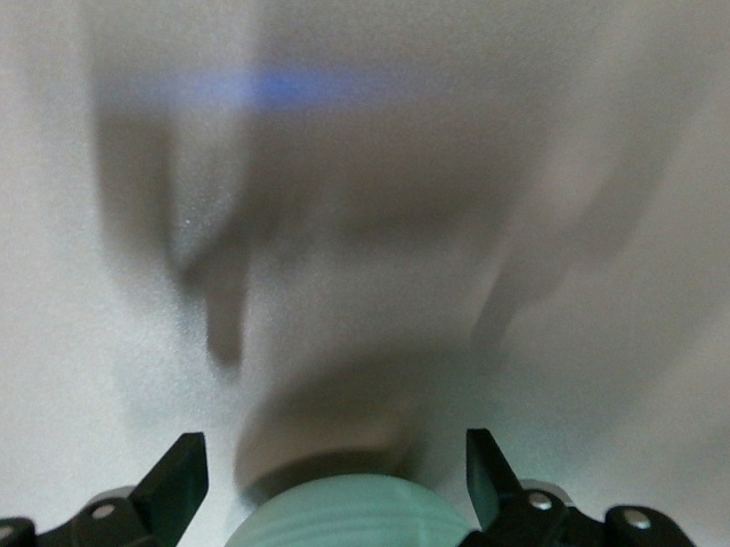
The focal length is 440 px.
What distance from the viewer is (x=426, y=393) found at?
17.5 cm

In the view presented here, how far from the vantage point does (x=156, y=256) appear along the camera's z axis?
0.128 metres

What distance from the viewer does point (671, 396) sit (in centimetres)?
19.2

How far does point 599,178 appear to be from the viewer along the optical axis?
127mm

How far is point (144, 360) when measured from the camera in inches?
5.95

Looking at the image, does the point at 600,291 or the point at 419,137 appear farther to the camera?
the point at 600,291

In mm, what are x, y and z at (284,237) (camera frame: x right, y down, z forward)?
(-24, -11, 129)

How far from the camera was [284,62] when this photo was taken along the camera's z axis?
0.102 meters

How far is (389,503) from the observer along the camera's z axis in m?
0.161

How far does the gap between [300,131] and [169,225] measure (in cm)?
4.6

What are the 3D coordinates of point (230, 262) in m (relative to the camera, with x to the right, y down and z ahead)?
(-0.041, -0.004, 0.132)

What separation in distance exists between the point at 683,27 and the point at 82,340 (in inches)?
7.55

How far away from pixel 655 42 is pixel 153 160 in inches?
5.04

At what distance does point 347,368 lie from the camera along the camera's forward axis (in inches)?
6.41

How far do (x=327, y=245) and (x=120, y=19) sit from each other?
2.85 inches

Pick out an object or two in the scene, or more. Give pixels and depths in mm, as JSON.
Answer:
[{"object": "green bowl", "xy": [353, 513], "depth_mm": 155}]

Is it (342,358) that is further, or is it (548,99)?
(342,358)

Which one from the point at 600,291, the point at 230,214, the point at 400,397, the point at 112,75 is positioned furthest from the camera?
the point at 400,397
